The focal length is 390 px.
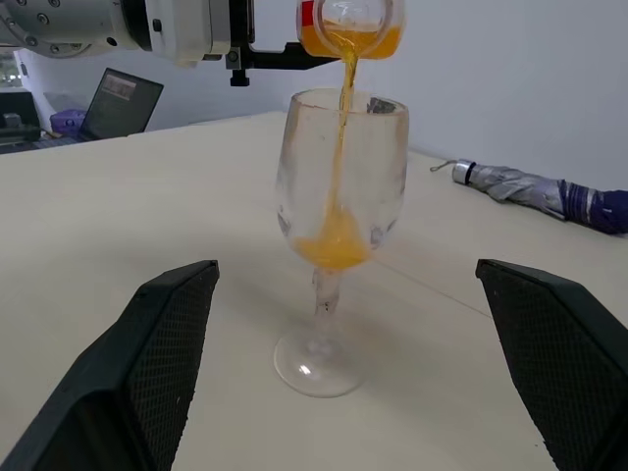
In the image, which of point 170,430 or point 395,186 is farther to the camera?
point 395,186

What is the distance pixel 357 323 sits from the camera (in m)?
0.31

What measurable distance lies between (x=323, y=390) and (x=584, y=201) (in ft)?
1.47

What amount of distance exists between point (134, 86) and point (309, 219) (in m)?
1.18

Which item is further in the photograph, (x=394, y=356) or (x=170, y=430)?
(x=394, y=356)

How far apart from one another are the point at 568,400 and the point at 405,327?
24.9 cm

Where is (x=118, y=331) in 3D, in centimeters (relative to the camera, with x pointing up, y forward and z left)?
(-1.6, 6.5, 3.2)

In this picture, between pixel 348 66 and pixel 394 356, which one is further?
pixel 394 356

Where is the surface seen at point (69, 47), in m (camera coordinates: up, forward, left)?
(0.117, 0.237, 0.150)

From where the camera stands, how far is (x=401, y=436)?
0.23m

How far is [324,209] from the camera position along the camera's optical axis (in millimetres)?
194

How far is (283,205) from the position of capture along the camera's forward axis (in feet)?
0.68

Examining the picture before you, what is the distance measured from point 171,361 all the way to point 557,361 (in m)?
0.07

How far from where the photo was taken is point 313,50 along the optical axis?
0.22 m

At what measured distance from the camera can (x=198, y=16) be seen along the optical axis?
0.683 ft

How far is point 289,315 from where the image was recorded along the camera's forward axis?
31.2cm

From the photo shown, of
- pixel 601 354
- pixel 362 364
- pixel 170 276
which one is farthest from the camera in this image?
pixel 362 364

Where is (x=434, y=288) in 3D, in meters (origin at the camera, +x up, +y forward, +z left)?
(-0.049, 0.360, -0.116)

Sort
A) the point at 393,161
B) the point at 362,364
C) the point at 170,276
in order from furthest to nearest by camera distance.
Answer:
the point at 362,364, the point at 393,161, the point at 170,276

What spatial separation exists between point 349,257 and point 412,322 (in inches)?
5.50

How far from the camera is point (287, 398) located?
24.4 cm

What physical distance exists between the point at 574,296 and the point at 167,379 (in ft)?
0.25

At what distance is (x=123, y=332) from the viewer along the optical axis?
64 mm
